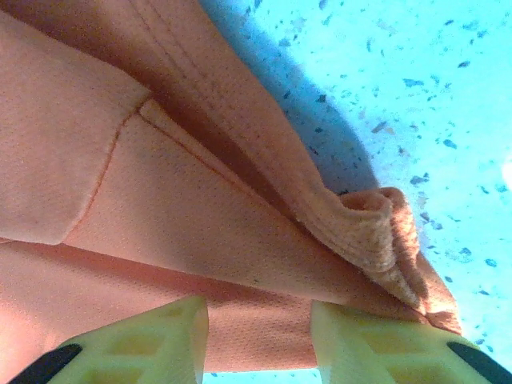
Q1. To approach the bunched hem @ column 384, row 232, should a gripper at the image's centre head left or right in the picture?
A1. right

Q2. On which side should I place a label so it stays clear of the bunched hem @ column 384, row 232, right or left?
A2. left

